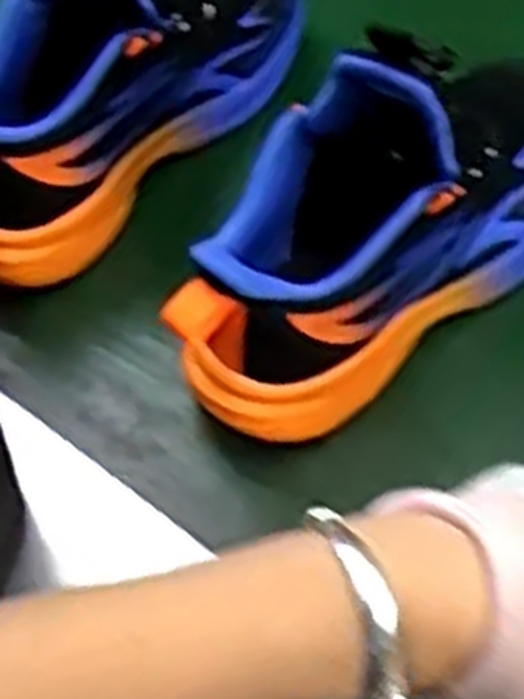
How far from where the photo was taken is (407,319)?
1.809 ft

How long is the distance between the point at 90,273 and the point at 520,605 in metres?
0.356

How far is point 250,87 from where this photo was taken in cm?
66.9

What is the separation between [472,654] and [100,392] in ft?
0.975

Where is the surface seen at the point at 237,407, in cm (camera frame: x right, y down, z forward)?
(-1.0, 2.5, 53.6)

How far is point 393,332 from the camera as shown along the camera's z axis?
1.800 ft

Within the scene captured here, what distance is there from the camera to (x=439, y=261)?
54.5 cm

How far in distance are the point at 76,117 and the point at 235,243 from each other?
0.345ft

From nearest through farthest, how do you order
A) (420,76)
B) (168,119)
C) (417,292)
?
1. (420,76)
2. (417,292)
3. (168,119)

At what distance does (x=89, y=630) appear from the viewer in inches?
11.80

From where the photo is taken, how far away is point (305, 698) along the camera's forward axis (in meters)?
0.318

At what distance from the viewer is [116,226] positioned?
2.066 ft

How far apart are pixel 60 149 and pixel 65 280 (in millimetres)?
82

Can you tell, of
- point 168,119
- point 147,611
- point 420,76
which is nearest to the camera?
point 147,611

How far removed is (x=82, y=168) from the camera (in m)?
0.586

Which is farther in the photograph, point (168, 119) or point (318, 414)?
point (168, 119)

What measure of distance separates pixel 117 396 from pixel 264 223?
0.379ft

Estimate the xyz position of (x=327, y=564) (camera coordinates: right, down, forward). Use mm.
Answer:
(17, 56, 323)

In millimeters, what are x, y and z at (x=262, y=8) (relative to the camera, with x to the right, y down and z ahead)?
(1, -183, 659)

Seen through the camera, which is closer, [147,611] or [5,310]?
[147,611]

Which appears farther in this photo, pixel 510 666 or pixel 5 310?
pixel 5 310

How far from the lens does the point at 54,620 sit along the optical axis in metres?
0.301

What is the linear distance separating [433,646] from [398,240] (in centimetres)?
21.8
